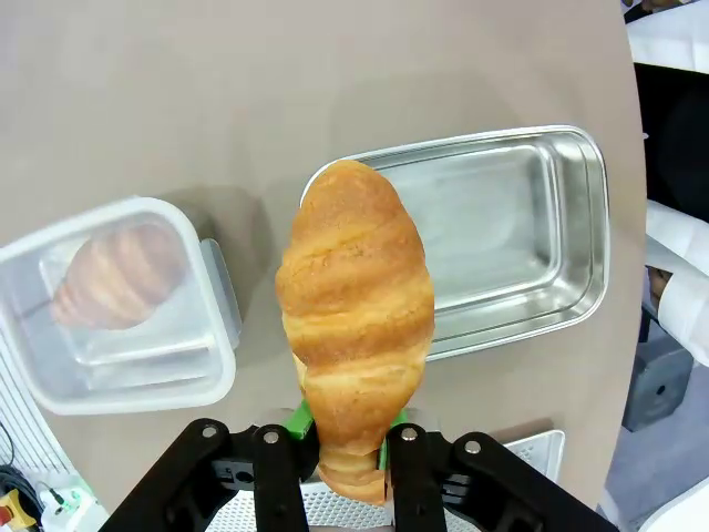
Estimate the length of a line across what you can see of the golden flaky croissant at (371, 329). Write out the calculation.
Physical span ≈ 4.1 cm
Endpoints: (291, 349), (432, 314)
Span in pixels = sqrt((432 - 291)^2 + (349 - 314)^2) = 145 px
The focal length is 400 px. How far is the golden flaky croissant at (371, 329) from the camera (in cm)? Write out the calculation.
Distance from the camera = focal length * physical span / span in pixels = 400 * 4.1 / 145 = 11.3 cm
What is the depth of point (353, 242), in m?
0.11
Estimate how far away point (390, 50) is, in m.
0.23
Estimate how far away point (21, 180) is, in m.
0.24
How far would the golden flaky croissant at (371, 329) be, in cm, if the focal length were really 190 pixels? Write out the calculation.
Distance from the camera = focal length * physical span / span in pixels = 190 * 4.1 / 145 = 5.4 cm
